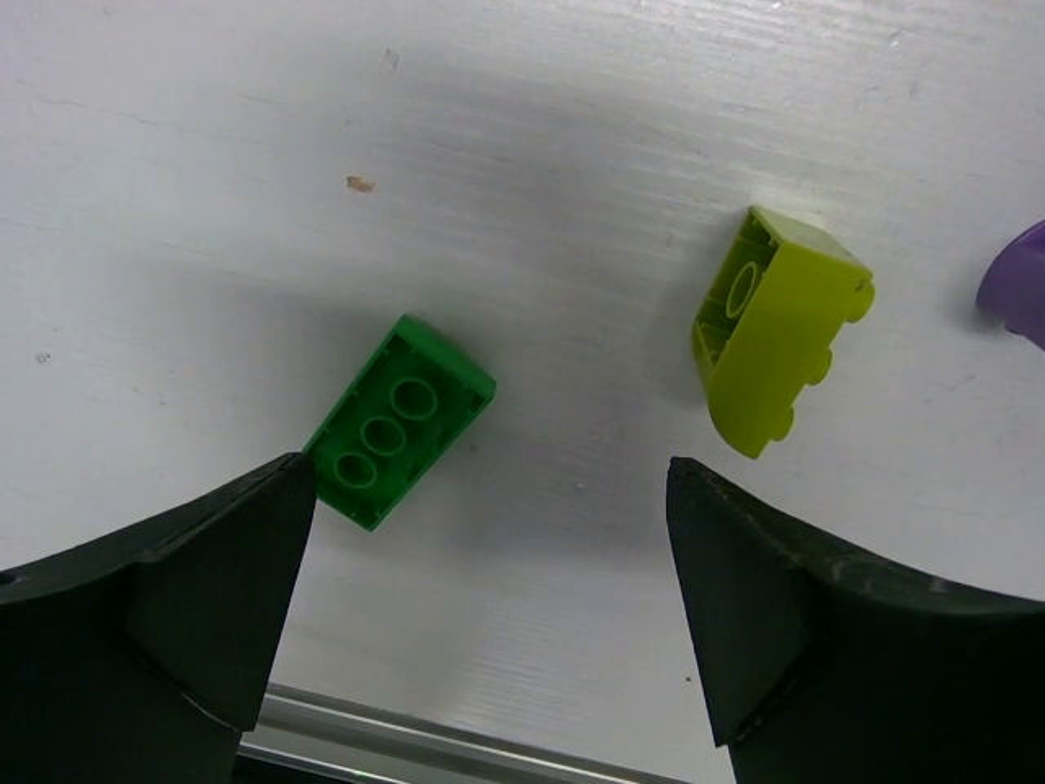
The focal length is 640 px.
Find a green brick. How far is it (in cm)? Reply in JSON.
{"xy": [400, 422], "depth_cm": 17.8}
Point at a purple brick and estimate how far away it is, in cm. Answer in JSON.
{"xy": [1016, 281], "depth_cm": 13.9}
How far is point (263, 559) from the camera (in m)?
0.121
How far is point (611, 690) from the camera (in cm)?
23.7
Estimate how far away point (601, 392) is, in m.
0.178
